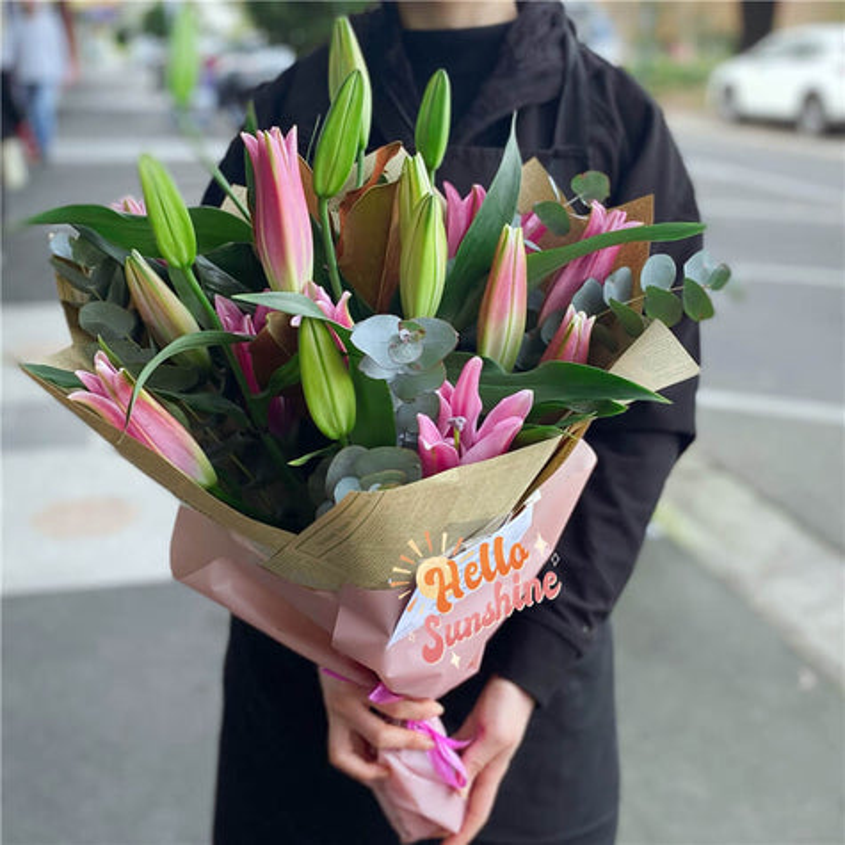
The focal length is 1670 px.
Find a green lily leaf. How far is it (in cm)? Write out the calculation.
Pixel: (141, 230)
Edge pixels: (27, 219), (251, 233)
Size in the image = √((251 − 27)² + (233 − 219)²) = 224 px
True size ≈ 13.7 cm
Distance from the camera = focal length × true size ÷ size in the image = 1670 × 13.7 ÷ 224 = 102.1 cm
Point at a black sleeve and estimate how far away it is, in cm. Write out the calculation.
Pixel: (614, 440)
Edge pixels: (545, 701), (657, 109)
Size in the image = √((657 − 545)² + (701 − 109)²) = 603 px
True size ≈ 44.7 cm
Distance from the camera = focal length × true size ÷ size in the image = 1670 × 44.7 ÷ 603 = 123.8 cm
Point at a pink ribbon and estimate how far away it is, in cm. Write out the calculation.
Pixel: (440, 740)
Edge pixels: (321, 667), (466, 778)
Size in the image = √((466 − 321)² + (778 − 667)²) = 183 px
True size ≈ 13.0 cm
Distance from the camera = focal length × true size ÷ size in the image = 1670 × 13.0 ÷ 183 = 118.6 cm
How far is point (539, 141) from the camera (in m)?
1.272
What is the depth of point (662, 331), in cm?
100.9
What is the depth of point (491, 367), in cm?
101.7
